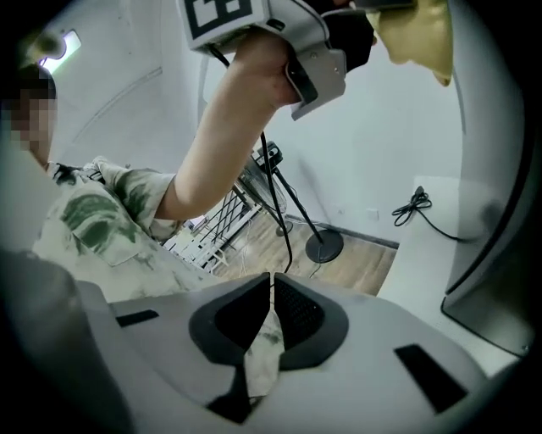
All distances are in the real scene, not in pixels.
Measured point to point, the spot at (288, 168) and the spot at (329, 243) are 88 cm apart.
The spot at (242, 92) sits 10 cm from the camera.
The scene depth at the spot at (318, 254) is 127 cm.
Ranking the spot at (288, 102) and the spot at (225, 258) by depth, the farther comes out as the spot at (225, 258).
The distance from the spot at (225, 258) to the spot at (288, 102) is 262 cm.
